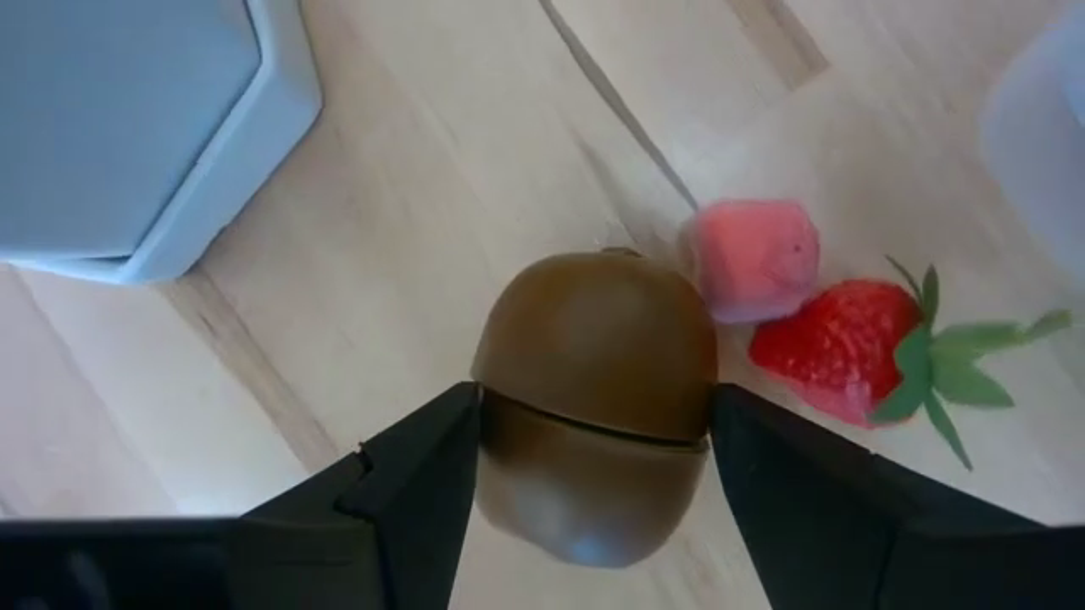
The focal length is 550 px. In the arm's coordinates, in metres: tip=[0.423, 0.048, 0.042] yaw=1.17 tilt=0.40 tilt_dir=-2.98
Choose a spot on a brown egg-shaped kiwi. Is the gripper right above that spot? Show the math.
Brown egg-shaped kiwi: pixel (597, 346)
Where the gripper would land: (597, 406)
Error right in the picture ≈ 0.001 m
Error up in the picture ≈ 0.012 m
Picture right, in the arm's axes = (cos(yaw), sin(yaw)) = (cos(1.17), sin(1.17)) = (0.390, 0.921)
Picture up, in the arm's axes = (-sin(yaw), cos(yaw)) = (-0.921, 0.390)
Move = error right × picture right + error up × picture up = 0.001 × (0.390, 0.921) + 0.012 × (-0.921, 0.390) = (-0.011, 0.006) m
Target = tip + move = (0.423, 0.048) + (-0.011, 0.006) = (0.412, 0.054) m
Length of the move = √((-0.011)² + 0.006²) = 0.013 m
Lined up (within 0.02 m)? 0.013 < 0.02, so yes
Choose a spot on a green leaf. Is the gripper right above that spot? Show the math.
Green leaf: pixel (967, 387)
Where the gripper would land: (597, 406)
Error right in the picture ≈ 0.074 m
Error up in the picture ≈ 0.003 m
Picture right, in the arm's axes = (cos(yaw), sin(yaw)) = (cos(1.17), sin(1.17)) = (0.390, 0.921)
Picture up, in the arm's axes = (-sin(yaw), cos(yaw)) = (-0.921, 0.390)
Move = error right × picture right + error up × picture up = 0.074 × (0.390, 0.921) + 0.003 × (-0.921, 0.390) = (0.026, 0.069) m
Target = tip + move = (0.423, 0.048) + (0.026, 0.069) = (0.449, 0.117) m
Length of the move = √(0.026² + 0.069²) = 0.074 m
Lined up (within 0.02 m)? 0.074 ≥ 0.02, so no
